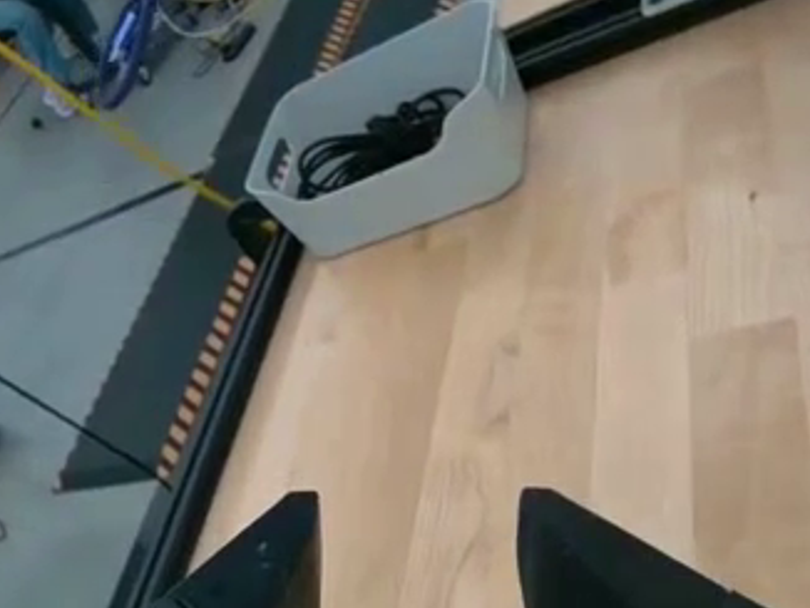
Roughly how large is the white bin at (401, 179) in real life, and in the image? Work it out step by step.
True size ≈ 20.5 cm
Opposite edges: (256, 200), (519, 83)
Size in the image = √((519 − 256)² + (200 − 83)²) = 288 px
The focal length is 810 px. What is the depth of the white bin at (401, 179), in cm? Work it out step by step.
Distance = focal length × true size ÷ size in the image = 810 × 20.5 ÷ 288 = 57.7 cm
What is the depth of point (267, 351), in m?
0.60
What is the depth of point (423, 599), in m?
0.39
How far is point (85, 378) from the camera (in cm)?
256.8
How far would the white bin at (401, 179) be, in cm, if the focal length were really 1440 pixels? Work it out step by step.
Distance = focal length × true size ÷ size in the image = 1440 × 20.5 ÷ 288 = 102.5 cm
